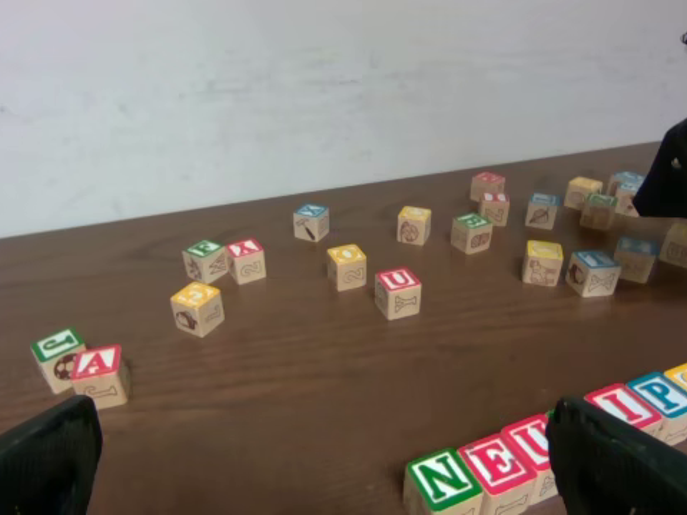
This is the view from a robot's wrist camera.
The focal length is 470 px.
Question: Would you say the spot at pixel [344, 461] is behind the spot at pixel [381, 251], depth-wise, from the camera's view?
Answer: nope

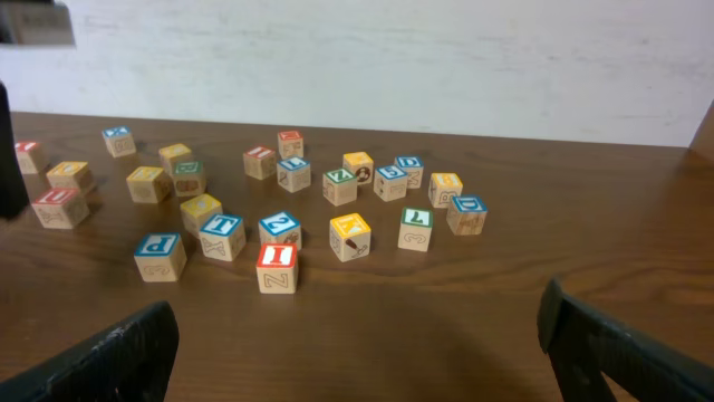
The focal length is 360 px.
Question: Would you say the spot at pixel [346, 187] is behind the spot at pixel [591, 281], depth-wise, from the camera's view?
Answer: yep

